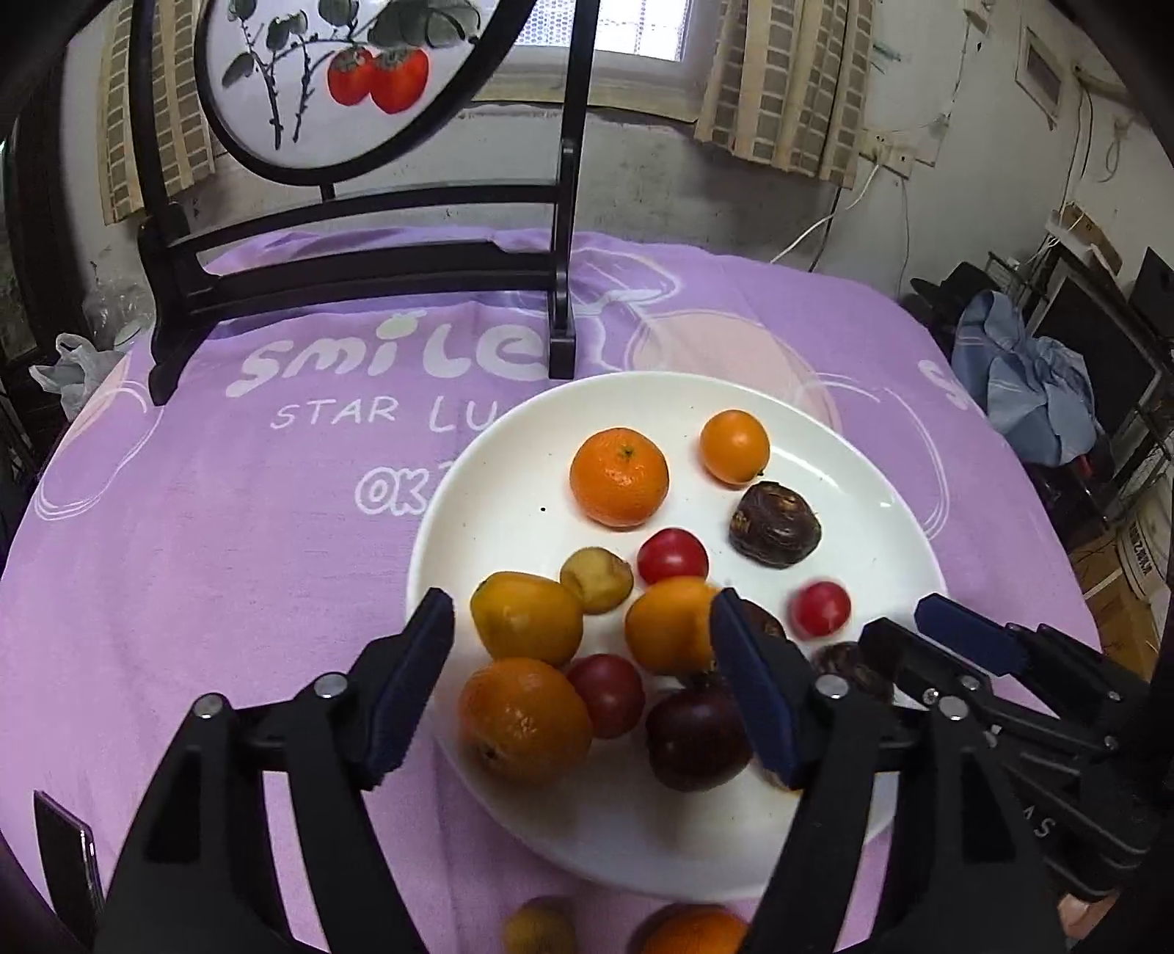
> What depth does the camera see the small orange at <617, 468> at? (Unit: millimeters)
194
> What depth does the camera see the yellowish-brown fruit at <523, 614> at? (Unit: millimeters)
147
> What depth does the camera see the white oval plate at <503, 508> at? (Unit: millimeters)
206
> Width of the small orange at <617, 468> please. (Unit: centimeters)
4.3
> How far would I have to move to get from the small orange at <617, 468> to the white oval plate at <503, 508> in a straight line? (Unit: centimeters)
5.6
